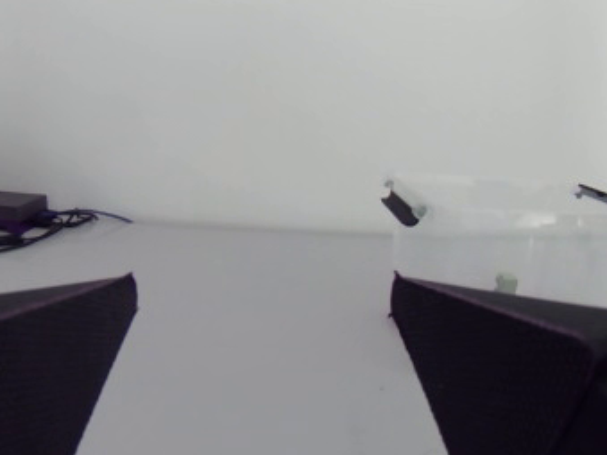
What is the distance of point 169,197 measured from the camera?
0.793m

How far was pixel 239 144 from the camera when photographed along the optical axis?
765 mm

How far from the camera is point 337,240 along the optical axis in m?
0.773

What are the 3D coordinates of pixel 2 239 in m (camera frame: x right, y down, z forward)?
(-0.533, 0.037, 0.583)

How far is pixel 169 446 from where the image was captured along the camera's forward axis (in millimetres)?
271

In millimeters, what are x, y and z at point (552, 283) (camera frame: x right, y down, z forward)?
(245, 61, 345)

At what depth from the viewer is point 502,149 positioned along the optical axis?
0.783m

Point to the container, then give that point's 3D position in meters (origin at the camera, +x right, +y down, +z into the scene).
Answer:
(514,239), at (0.183, 0.014, 0.318)

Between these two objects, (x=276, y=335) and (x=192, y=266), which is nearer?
(x=276, y=335)

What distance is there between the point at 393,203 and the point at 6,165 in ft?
2.843

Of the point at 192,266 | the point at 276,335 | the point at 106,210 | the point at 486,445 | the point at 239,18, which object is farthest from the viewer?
the point at 106,210

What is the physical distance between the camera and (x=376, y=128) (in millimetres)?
764

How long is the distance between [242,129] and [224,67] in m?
0.127

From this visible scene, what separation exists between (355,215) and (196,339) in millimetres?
473

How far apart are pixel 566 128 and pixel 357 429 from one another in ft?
2.689

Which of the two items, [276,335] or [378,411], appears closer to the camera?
[378,411]

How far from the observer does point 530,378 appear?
5.7cm

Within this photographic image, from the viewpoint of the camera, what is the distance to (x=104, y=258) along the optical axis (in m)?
0.600
